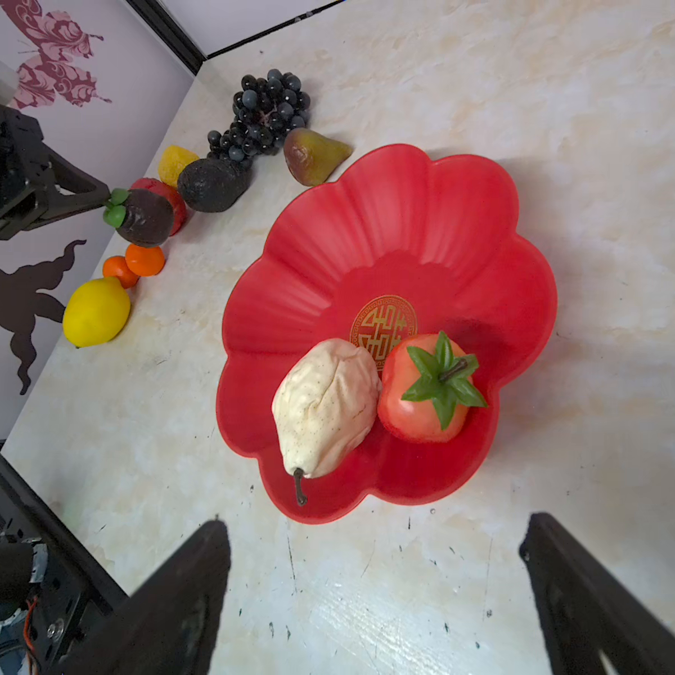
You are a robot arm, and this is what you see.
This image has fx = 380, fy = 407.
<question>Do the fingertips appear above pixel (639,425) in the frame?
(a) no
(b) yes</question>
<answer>a</answer>
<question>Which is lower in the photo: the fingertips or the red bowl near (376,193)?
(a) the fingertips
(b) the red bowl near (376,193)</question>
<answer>a</answer>
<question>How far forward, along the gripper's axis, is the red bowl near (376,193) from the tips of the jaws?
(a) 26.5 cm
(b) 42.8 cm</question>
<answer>a</answer>
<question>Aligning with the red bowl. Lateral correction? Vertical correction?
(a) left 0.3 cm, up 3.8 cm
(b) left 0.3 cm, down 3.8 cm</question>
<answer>a</answer>
